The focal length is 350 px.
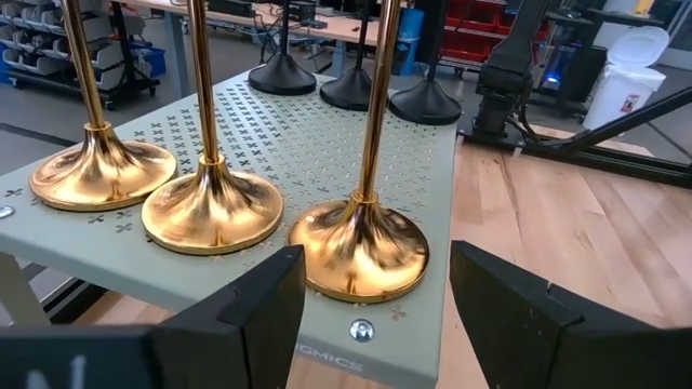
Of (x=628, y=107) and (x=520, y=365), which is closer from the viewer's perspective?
(x=520, y=365)

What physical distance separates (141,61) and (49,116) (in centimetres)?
76.3

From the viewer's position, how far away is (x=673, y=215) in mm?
534

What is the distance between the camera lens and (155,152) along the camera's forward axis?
19.8cm

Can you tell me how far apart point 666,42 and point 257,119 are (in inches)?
162.51

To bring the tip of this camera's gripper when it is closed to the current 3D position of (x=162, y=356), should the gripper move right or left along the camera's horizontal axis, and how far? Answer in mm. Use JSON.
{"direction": "left", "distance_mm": 30}

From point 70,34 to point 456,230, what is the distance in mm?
402

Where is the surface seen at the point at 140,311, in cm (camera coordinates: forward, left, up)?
(29.2, 17.6, -9.6)

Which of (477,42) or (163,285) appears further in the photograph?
(477,42)

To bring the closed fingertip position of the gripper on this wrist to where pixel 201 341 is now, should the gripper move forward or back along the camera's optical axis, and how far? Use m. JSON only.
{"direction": "back", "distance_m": 0.063}

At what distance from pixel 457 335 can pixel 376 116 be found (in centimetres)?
25.3

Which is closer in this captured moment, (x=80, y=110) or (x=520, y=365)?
(x=520, y=365)

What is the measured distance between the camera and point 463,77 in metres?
4.205

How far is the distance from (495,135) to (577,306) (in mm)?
653

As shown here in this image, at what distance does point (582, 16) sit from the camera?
10.848 ft

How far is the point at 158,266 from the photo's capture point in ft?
0.474

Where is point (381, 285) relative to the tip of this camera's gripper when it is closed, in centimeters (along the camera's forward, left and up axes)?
(3.2, -0.3, -1.7)

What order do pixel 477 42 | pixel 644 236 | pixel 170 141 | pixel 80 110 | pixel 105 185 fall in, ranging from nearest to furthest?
1. pixel 105 185
2. pixel 170 141
3. pixel 644 236
4. pixel 80 110
5. pixel 477 42

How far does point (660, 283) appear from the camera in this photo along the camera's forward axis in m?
0.401

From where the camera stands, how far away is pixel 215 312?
0.207 ft

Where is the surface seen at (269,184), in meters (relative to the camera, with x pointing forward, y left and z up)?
(0.196, 0.044, 0.008)

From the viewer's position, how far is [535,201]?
520mm

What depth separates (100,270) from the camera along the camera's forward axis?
143 mm

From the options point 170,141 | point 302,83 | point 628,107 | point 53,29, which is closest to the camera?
point 170,141

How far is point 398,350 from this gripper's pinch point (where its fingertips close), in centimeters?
4.0

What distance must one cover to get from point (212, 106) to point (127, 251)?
0.238 ft

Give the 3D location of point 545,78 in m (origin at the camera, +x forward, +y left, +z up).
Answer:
(3.653, -2.067, 1.257)
